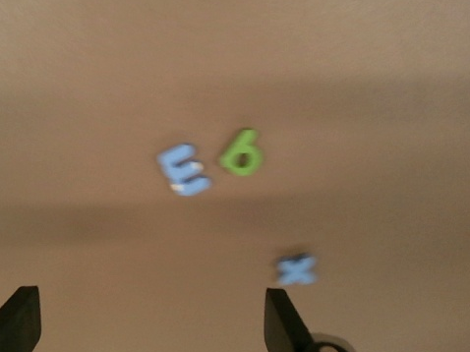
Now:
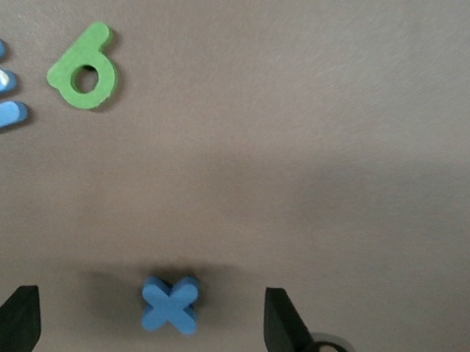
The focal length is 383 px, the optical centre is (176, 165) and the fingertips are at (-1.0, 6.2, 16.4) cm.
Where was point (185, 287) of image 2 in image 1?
[307, 260]
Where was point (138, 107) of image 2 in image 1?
[272, 169]
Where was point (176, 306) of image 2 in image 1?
[302, 270]
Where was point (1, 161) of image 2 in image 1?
[199, 209]
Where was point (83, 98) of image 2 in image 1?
[242, 170]
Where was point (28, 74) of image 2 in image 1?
[209, 160]
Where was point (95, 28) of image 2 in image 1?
[244, 133]
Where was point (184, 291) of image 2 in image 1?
[306, 262]
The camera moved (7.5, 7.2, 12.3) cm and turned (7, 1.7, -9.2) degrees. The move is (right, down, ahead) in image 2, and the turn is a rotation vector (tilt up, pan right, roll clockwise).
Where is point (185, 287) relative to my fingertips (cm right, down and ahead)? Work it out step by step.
In image 1: (307, 260)
Lens distortion: small
Without the rotation = (307, 260) rotated by (-7, -1.7, 9.2) degrees = (279, 330)
Disparity in x = 279 − 185 = 94 px
Pixels from centre = 279 − 176 = 103 px
Depth = (focal length × move right − pixels from centre × move ahead) / disparity = (383 × 7.5 − 103 × 12.3) / 94 = (2872.5 − 1266.9) / 94 = 1605.6 / 94 = 17.1 cm
Right of the camera = (x − centre x) × depth / focal length = (185 − 176) × 17.1 / 383 = 0.4 cm
Down from the camera = (y − centre y) × depth / focal length = (287 − 165) × 17.1 / 383 = 5.4 cm
From the fingertips = (right, down, depth) − fingertips = (0.4, 5.4, 17.1) − (-1.0, 6.2, 16.4) = (1.4, -0.8, 0.7) cm
Between the fingers? maybe
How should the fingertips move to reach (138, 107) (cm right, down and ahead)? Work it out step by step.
In image 1: (272, 169)
Lens distortion: small
Without the rotation = (272, 169) rotated by (-7, -1.7, 9.2) degrees = (255, 230)
Disparity in y = 230 − 107 = 123 px
Pixels from centre = 230 − 165 = 65 px
Depth = (focal length × move down − pixels from centre × move ahead) / disparity = (383 × 7.2 − 65 × 12.3) / 123 = (2757.6 − 799.5) / 123 = 1958.1 / 123 = 15.9 cm
Right of the camera = (x − centre x) × depth / focal length = (138 − 176) × 15.9 / 383 = -1.6 cm
Down from the camera = (y − centre y) × depth / focal length = (107 − 165) × 15.9 / 383 = -2.4 cm
From the fingertips = (right, down, depth) − fingertips = (-1.6, -2.4, 15.9) − (-1.0, 6.2, 16.4) = (-0.6, -8.6, -0.5) cm
Between the fingers? no
